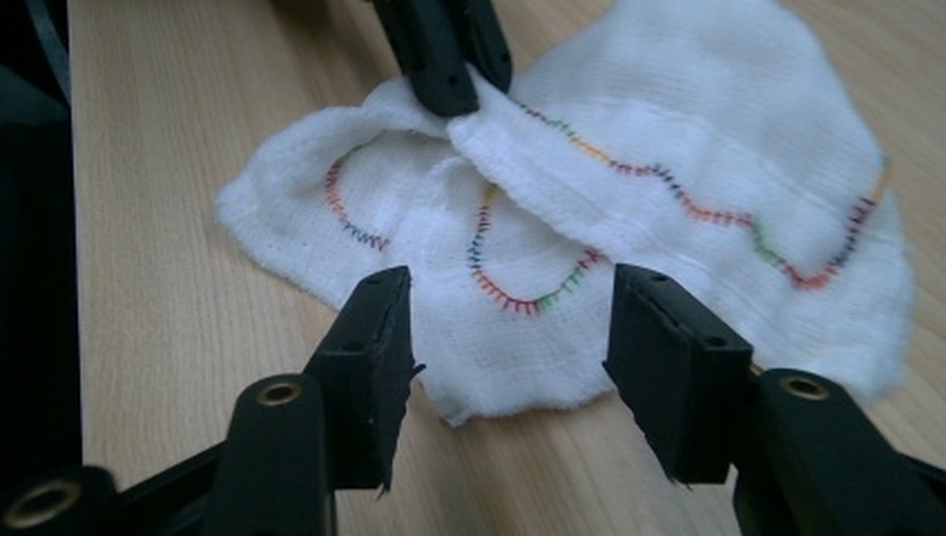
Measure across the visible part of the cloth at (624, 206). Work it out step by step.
Actual size ~ 19.8 cm
Endpoints: (230, 230), (882, 191)
Apparent size = sqrt((882 - 230)**2 + (230 - 191)**2) = 653 px
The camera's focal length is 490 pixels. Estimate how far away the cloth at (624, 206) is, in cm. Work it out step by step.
Distance from the camera = focal length * actual size / apparent size = 490 * 19.8 / 653 = 14.9 cm
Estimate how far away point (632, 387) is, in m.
0.088
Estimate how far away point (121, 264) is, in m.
0.142
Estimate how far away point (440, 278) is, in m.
0.137
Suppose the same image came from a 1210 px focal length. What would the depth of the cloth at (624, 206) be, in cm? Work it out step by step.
Distance from the camera = focal length * actual size / apparent size = 1210 * 19.8 / 653 = 36.7 cm
